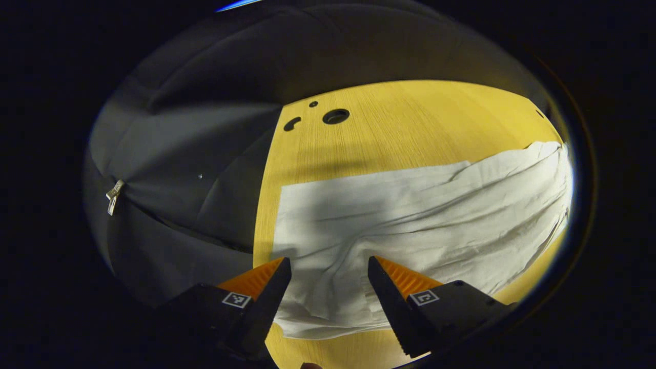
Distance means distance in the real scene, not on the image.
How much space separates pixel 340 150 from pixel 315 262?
176 mm

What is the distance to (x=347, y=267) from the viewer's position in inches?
5.79

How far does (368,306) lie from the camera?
4.54 inches

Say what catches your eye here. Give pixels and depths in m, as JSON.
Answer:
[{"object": "yellow wooden table", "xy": [399, 122], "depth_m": 0.234}]

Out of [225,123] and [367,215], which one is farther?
[225,123]

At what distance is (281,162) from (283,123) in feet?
0.458

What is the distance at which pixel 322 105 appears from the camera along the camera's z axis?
330 mm

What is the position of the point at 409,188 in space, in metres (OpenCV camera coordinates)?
(0.094, 0.001, 0.172)

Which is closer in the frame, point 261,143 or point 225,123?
point 225,123

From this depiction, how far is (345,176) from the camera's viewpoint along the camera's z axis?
0.212 m

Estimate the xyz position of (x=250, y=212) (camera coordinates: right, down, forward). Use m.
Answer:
(-0.248, 0.090, 0.479)

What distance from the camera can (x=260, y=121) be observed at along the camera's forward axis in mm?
391

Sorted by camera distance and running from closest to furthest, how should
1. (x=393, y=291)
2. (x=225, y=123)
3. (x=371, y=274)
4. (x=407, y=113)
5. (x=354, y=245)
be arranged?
(x=393, y=291) < (x=371, y=274) < (x=354, y=245) < (x=407, y=113) < (x=225, y=123)

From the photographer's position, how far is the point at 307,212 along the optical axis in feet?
0.651

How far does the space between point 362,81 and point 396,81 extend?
9.4cm

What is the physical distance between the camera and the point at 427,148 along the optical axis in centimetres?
19.4

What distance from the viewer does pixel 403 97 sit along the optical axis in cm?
26.9

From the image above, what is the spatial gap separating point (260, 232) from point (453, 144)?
1.029 ft
